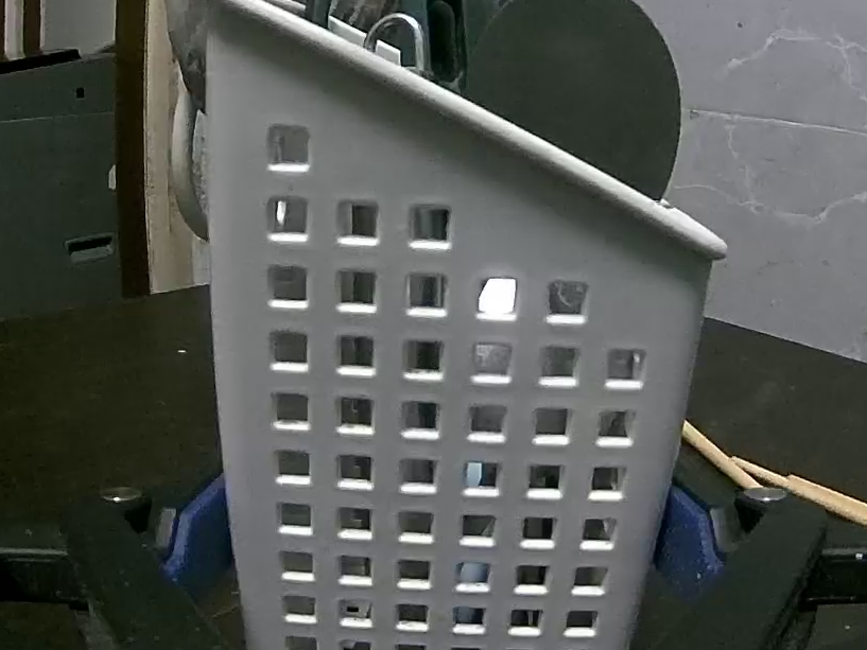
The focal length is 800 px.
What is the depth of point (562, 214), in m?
0.099
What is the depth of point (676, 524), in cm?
10.9
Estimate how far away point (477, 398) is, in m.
0.104
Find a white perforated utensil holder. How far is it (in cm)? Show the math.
Position in the image: (455, 328)
Endpoints: (214, 339), (700, 318)
Span in the image = √((700 − 214)² + (339 − 318)²) = 486 px
Real span ≈ 6.6 cm
Depth = focal length × real span / span in the image = 800 × 6.6 / 486 = 10.9 cm
